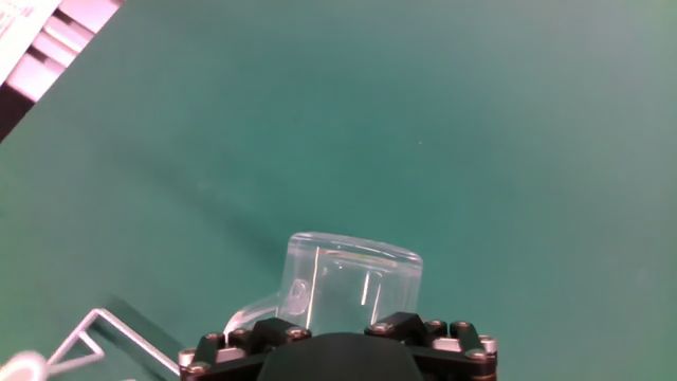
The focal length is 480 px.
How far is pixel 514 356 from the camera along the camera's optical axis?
39.6cm

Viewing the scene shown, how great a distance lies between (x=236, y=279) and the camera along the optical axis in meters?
0.38

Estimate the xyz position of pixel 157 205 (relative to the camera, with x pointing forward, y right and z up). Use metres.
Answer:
(0.384, -0.149, -0.007)

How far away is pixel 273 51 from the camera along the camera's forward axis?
42.1cm

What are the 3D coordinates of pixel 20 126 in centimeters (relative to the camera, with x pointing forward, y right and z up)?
(38.2, -25.7, 5.7)

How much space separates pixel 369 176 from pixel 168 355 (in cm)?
21.3

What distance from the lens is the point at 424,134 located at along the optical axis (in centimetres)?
42.4

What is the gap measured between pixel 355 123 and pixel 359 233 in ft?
0.32

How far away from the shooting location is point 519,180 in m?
0.43

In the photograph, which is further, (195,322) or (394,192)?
(394,192)

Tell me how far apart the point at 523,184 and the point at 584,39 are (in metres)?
0.16

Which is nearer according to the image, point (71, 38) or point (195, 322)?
point (195, 322)

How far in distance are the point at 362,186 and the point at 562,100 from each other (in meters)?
0.21

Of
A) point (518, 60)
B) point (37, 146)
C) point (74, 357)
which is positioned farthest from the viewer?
point (518, 60)

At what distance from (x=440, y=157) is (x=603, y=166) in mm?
153

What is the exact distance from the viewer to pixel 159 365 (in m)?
0.36

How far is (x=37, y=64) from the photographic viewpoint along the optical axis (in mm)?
395

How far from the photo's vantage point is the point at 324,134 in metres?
0.41

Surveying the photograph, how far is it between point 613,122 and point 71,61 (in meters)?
0.48

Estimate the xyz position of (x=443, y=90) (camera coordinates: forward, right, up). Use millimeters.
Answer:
(433, 92, 97)

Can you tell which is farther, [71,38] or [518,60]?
[518,60]

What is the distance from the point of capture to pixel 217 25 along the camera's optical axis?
0.42 m

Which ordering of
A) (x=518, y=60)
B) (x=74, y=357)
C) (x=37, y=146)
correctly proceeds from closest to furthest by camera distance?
(x=74, y=357) < (x=37, y=146) < (x=518, y=60)
